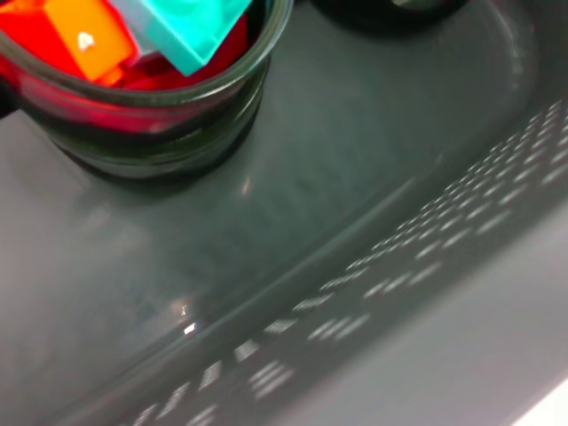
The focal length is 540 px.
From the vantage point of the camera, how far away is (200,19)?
5.14 inches

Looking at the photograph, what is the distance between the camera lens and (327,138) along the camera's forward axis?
0.674 ft

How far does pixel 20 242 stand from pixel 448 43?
6.97 inches

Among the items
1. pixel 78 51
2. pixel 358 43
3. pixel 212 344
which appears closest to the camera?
pixel 78 51

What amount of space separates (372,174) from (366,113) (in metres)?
0.024

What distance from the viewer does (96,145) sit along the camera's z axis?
140 millimetres

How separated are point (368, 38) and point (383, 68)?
13 millimetres

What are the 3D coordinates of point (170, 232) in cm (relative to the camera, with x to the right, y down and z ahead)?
(-3.8, 0.6, 19.3)

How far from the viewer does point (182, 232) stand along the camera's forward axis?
0.194 m

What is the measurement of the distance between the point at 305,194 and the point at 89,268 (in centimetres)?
8.1

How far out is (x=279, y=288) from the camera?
0.193 meters

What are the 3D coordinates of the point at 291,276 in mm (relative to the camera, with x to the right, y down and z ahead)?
(5, 22, 194)

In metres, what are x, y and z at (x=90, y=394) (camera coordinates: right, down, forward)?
(-0.063, 0.059, 0.182)

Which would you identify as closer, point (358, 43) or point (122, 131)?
point (122, 131)

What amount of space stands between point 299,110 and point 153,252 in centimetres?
7.6

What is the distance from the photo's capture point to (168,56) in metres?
0.129

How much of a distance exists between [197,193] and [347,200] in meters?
0.056

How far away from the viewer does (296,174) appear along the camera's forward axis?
0.202 m

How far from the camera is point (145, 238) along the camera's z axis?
19.2 centimetres

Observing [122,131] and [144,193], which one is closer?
[122,131]

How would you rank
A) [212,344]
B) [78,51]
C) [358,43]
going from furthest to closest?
[358,43]
[212,344]
[78,51]

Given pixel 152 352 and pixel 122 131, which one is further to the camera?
pixel 152 352

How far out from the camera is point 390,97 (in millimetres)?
211
